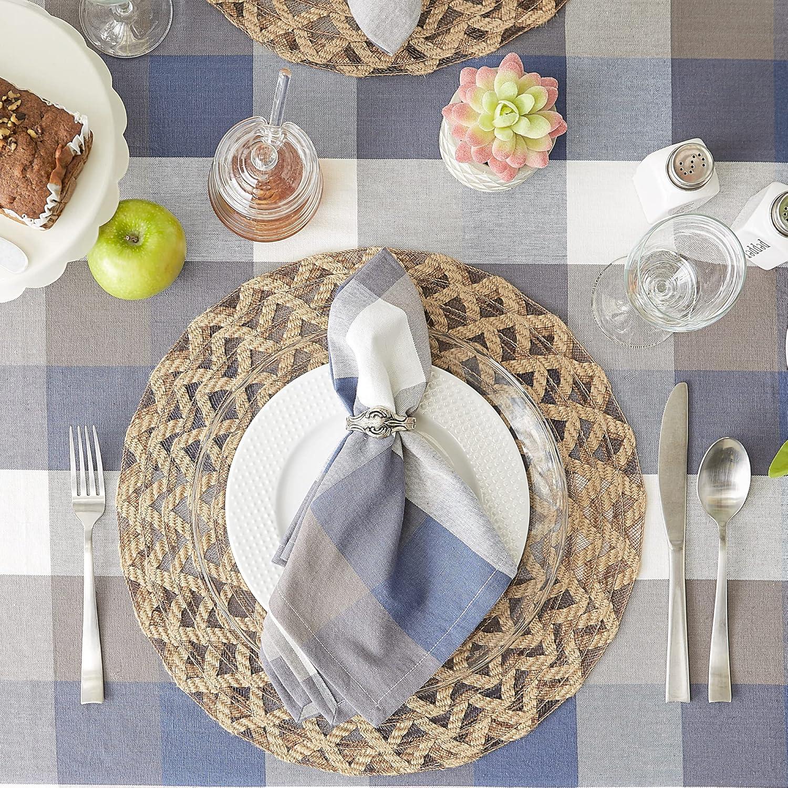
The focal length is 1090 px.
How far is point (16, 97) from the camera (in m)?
0.719
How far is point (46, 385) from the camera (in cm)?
80.1
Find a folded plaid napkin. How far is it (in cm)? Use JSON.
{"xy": [379, 529], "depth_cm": 76.2}
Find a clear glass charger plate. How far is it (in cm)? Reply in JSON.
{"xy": [472, 374], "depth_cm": 79.3}
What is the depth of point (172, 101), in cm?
79.6
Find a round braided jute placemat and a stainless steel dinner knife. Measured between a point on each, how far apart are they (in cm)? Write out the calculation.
Round braided jute placemat: pixel (192, 477), depth ≈ 78.6 cm
Stainless steel dinner knife: pixel (676, 534), depth ≈ 79.5 cm
Gap in the image plane ≈ 35.3 cm
Depth gap = 79.5 - 78.6 = 0.9 cm
Distance = sqrt(gap in the image plane^2 + depth gap^2) = sqrt(35.3^2 + 0.9^2) = 35.3 cm
